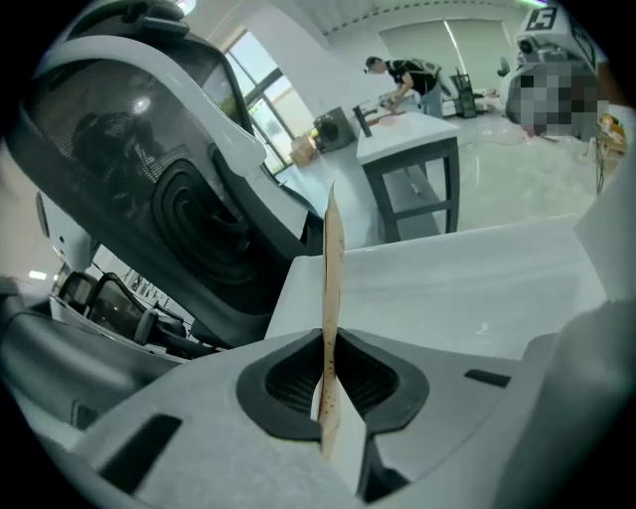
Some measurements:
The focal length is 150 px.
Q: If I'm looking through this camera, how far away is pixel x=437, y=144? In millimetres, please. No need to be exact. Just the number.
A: 398
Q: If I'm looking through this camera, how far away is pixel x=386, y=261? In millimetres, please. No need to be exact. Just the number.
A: 189
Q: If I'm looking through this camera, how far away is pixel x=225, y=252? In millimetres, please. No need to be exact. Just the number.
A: 246
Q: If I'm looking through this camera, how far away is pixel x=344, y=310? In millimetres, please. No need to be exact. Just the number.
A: 183
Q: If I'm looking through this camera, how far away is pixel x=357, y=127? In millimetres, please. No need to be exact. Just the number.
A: 2836
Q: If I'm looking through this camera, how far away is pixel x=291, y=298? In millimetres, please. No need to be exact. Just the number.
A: 218
